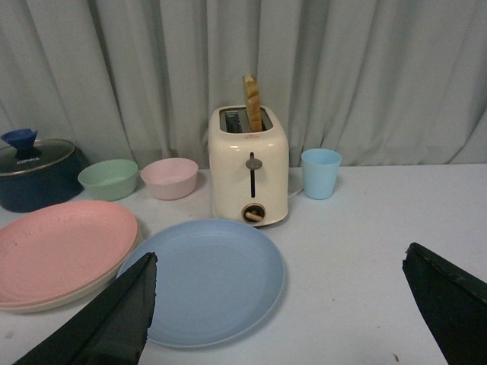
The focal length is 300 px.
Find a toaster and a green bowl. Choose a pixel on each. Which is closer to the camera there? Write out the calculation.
Toaster: pixel (249, 161), depth ≈ 45.0 cm
Green bowl: pixel (107, 185), depth ≈ 59.3 cm
Depths: 45.0 < 59.3
Closer to the camera: toaster
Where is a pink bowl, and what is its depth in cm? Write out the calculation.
Pixel: (176, 182)
Edge pixels: (142, 179), (196, 179)
Size in pixels = 196 - 142 = 54 px
Real size ≈ 11.4 cm
Depth = focal length * real size / size in pixels = 300 * 11.4 / 54 = 63.3 cm
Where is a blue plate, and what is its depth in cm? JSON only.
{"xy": [221, 281], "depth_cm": 42.2}
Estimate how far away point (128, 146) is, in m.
0.685
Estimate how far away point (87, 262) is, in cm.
46.1
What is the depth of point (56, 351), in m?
0.061
